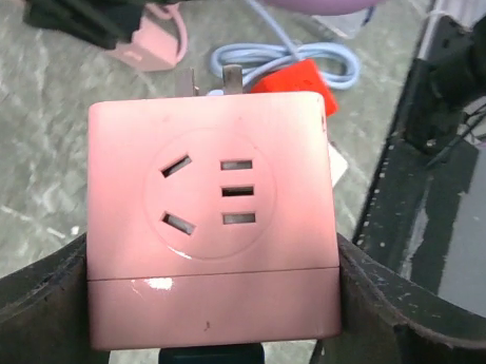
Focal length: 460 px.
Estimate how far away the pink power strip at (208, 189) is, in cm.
10.6
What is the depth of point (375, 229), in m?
0.50
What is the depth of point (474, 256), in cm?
54.5
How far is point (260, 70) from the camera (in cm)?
46.2
